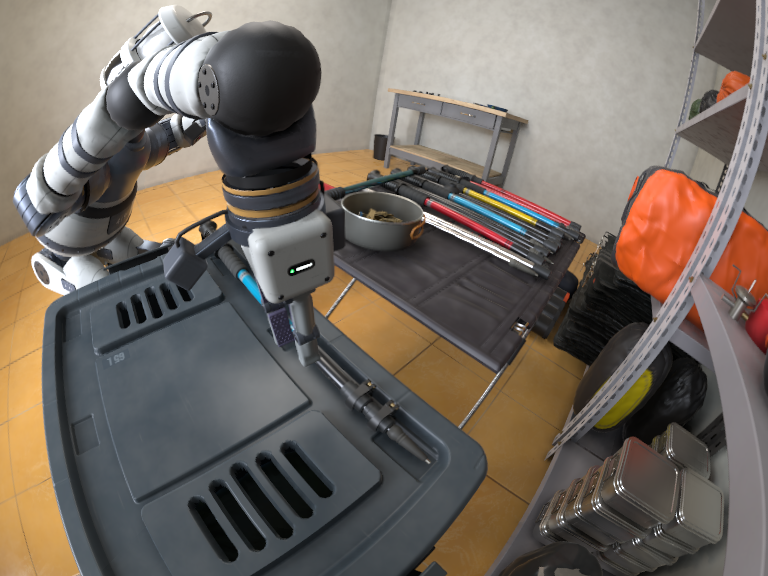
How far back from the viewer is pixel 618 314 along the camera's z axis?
0.84 meters

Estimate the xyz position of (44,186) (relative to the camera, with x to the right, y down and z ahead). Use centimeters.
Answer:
(-49.3, -14.7, 24.7)

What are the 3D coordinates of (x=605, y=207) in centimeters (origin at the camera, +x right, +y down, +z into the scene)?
(192.4, -69.9, 221.1)

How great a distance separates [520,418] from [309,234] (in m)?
0.97

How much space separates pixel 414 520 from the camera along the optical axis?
0.835 ft

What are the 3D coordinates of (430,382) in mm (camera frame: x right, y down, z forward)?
(150, 304, 977)

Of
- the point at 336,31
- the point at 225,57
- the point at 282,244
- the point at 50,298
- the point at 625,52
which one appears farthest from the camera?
the point at 336,31

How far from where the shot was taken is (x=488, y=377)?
1.02m

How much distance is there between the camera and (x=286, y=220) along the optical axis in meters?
0.18

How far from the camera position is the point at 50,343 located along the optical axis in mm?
305

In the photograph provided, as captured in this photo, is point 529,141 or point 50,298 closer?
point 50,298

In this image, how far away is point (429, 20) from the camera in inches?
98.44

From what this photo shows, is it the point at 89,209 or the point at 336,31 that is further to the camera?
the point at 336,31

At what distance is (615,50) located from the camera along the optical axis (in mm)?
1559

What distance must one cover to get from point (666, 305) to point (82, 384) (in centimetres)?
107.8

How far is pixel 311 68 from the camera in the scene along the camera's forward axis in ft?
0.43

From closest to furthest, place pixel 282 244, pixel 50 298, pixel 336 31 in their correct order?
pixel 282 244 < pixel 50 298 < pixel 336 31

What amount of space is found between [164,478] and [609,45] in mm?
3326

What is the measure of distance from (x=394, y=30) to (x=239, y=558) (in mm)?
4165

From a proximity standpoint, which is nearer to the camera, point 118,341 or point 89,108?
point 89,108

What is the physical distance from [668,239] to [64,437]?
1093 mm

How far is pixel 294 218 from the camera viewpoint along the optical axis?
17.9cm

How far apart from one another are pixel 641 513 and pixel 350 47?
12.802ft
